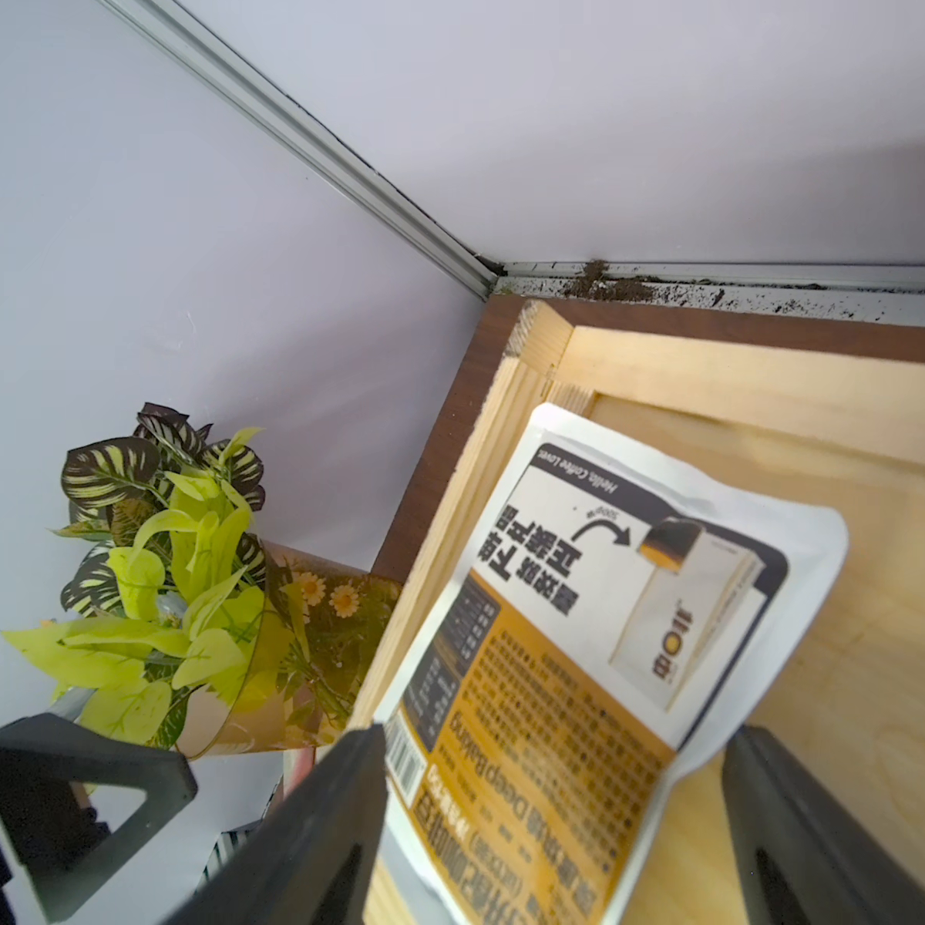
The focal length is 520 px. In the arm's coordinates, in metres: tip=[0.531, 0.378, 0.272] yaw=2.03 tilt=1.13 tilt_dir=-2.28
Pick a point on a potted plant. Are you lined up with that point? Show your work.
Potted plant: at (170, 601)
Going straight down, the gripper lands at: (566, 764)
Gap right in the picture ~ -0.350 m
Gap up in the picture ~ 0.097 m
Picture right, in the arm's axes = (cos(yaw), sin(yaw)) = (cos(2.03), sin(2.03)) = (-0.443, 0.896)
Picture up, in the arm's axes = (-sin(yaw), cos(yaw)) = (-0.896, -0.443)
Move = gap right * picture right + gap up * picture up = -0.350 * (-0.443, 0.896) + 0.097 * (-0.896, -0.443) = (0.068, -0.357) m
Target = tip + move = (0.531, 0.378) + (0.068, -0.357) = (0.599, 0.021) m
Distance to move = sqrt(0.068**2 + (-0.357)**2) = 0.363 m
Lined up (within 0.02 m)? 0.363 >= 0.02, so no
